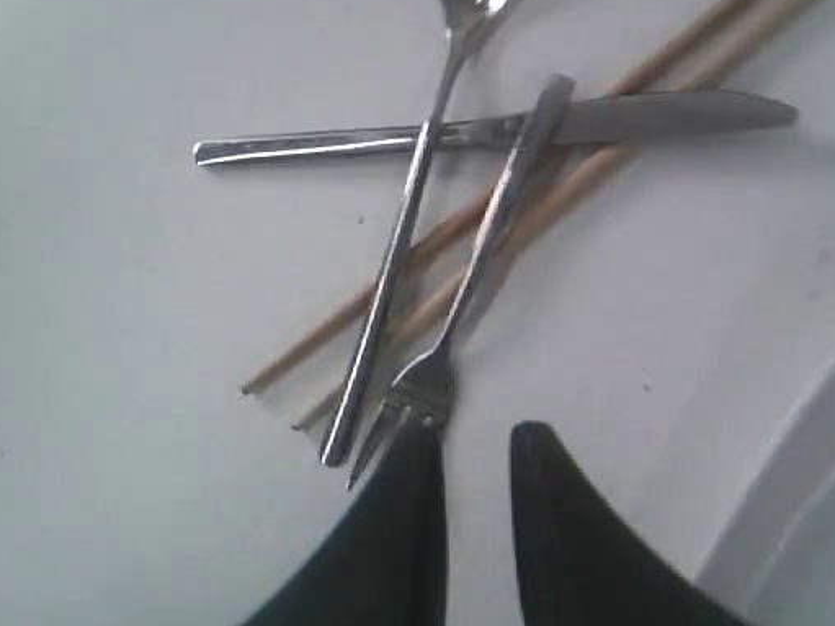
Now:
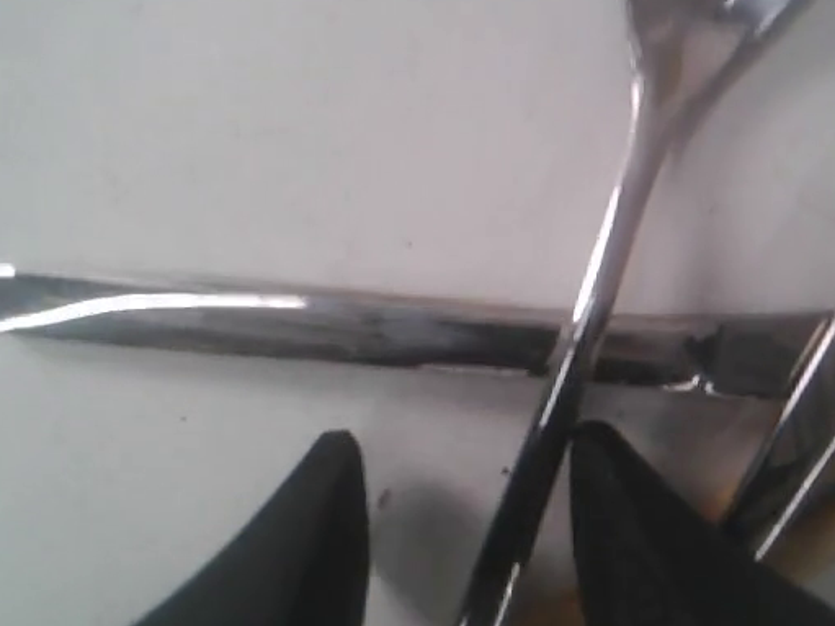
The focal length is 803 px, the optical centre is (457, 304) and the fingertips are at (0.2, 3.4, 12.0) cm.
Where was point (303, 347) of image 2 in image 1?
[322, 154]
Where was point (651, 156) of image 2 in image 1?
[456, 60]
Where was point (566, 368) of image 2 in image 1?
[421, 145]
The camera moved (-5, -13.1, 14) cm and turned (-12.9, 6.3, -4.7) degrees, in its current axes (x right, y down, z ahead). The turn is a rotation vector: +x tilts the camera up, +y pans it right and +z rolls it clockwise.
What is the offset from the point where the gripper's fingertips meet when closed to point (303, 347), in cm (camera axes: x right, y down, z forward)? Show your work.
In image 1: (322, 154)
Lens distortion: small
Corrected for the turn = (322, 154) rotated by (12.9, -6.3, 4.7) degrees = (237, -67)
Shift in y = -67 - 347 = -414 px
Pixels from centre = -67 - 304 = -371 px
Depth = (focal length * move down - pixels from centre * move ahead) / shift = (803 * (-13.1) - (-371) * 14) / (-414) = (-10519.3 - (-5194)) / (-414) = -5325.3 / (-414) = 12.9 cm
Right of the camera = (x - centre x) * depth / focal length = (303 - 457) * 12.9 / 803 = -2.5 cm
Down from the camera = (y - centre y) * depth / focal length = (347 - 304) * 12.9 / 803 = 0.7 cm
Offset = (right, down, depth) - fingertips = (-2.5, 0.7, 12.9) - (0.2, 3.4, 12.0) = (-2.7, -2.7, 0.9) cm
Would closing now pinch that exact spot? no
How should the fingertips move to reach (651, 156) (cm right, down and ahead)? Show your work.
In image 1: (456, 60)
Lens distortion: small
Corrected for the turn = (456, 60) rotated by (12.9, -6.3, 4.7) degrees = (393, -161)
Shift in y = -161 - 156 = -317 px
Pixels from centre = -161 - 304 = -465 px
Depth = (focal length * move down - pixels from centre * move ahead) / shift = (803 * (-13.1) - (-465) * 14) / (-317) = (-10519.3 - (-6510)) / (-317) = -4009.3 / (-317) = 12.6 cm
Right of the camera = (x - centre x) * depth / focal length = (651 - 457) * 12.6 / 803 = 3.0 cm
Down from the camera = (y - centre y) * depth / focal length = (156 - 304) * 12.6 / 803 = -2.3 cm
Offset = (right, down, depth) - fingertips = (3.0, -2.3, 12.6) - (0.2, 3.4, 12.0) = (2.8, -5.7, 0.6) cm
Would closing now pinch that exact spot? no
